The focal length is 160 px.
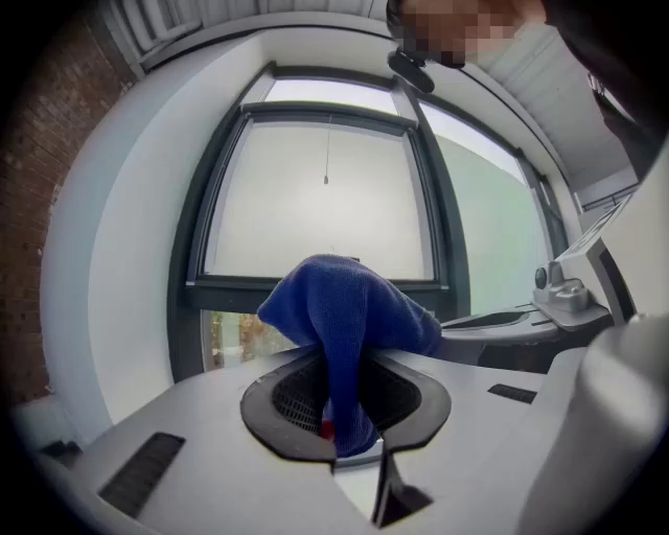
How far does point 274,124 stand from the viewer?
1.832ft

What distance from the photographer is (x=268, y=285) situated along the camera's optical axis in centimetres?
39.6

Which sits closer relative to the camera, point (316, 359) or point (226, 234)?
point (316, 359)

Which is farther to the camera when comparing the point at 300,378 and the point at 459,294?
the point at 459,294

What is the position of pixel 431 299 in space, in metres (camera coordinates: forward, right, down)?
(0.461, 0.295, 0.106)

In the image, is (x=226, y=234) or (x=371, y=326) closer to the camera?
(x=371, y=326)

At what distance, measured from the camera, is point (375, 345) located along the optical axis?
3.71 inches

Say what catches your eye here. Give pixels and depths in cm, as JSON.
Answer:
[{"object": "cloth", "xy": [350, 320], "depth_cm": 8.6}]

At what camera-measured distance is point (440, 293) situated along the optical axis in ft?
1.528

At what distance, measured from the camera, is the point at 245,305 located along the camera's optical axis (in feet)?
1.284

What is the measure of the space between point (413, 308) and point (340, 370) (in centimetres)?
6.4

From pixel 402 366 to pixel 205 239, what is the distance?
557 mm

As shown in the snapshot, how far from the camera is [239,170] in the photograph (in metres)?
0.494

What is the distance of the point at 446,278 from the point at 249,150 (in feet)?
2.946

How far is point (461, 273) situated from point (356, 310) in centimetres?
52.5

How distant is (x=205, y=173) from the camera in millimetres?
389

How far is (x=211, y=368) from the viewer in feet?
1.409

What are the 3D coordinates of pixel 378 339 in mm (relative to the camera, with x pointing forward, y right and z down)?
(96, 26, 47)
